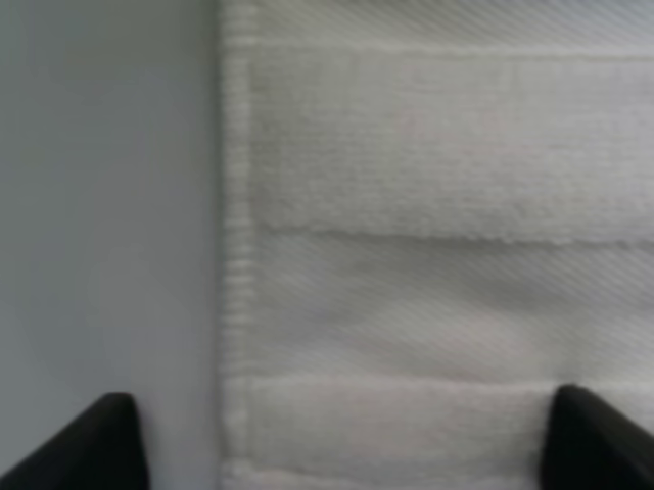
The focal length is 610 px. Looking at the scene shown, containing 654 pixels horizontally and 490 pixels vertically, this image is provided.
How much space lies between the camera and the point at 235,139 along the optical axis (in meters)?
0.102

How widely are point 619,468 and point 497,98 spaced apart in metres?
0.058

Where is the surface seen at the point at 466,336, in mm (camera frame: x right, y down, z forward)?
(25, 15, 109)

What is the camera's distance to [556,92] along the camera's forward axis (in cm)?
9.5

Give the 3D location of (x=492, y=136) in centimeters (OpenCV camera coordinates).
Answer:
(2.6, -1.8, 9.7)

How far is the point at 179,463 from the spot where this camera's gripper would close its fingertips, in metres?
0.036

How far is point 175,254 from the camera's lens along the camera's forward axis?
11.0cm

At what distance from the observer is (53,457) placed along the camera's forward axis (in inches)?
3.56

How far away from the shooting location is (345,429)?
116mm

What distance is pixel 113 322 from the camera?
4.49 inches

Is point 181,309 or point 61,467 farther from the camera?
point 181,309

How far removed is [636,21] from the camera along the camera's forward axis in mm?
93

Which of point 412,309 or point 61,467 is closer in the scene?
point 61,467

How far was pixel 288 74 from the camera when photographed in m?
0.098

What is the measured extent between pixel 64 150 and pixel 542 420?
96 millimetres

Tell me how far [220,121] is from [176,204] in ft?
0.054

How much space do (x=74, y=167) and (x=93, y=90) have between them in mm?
14

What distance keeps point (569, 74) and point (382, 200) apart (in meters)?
0.034

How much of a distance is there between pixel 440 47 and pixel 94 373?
3.35 inches

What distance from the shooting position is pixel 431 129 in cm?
9.8

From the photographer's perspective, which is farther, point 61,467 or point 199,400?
point 199,400

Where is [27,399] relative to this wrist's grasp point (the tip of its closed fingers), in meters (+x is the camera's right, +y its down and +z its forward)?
(-0.062, -0.002, 0.000)

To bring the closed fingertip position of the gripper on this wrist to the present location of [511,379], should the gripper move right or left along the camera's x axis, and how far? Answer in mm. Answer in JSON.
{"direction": "right", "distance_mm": 29}

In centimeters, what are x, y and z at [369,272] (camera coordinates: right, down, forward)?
(0.8, 0.4, 10.7)
